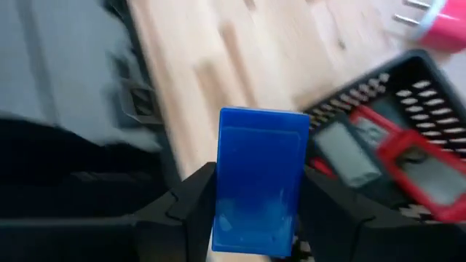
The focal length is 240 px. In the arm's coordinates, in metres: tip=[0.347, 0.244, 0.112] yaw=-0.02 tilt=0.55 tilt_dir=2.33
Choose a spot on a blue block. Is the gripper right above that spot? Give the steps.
Blue block: pixel (261, 178)
Spot straight below the gripper: (256, 172)
Error right in the picture ≈ 0.007 m
Error up in the picture ≈ 0.000 m
Picture right, in the arm's axes = (cos(yaw), sin(yaw)) = (cos(-0.02), sin(-0.02)) = (1.000, -0.020)
Picture up, in the arm's axes = (-sin(yaw), cos(yaw)) = (0.020, 1.000)
Move = error right × picture right + error up × picture up = 0.007 × (1.000, -0.020) + 0.000 × (0.020, 1.000) = (0.007, 0.000) m
New position = tip + move = (0.347, 0.244) + (0.007, 0.000) = (0.354, 0.244) m
Distance to move = √(0.007² + 0.000²) = 0.007 m
Lined up (within 0.02 m)? 0.007 < 0.02, so yes
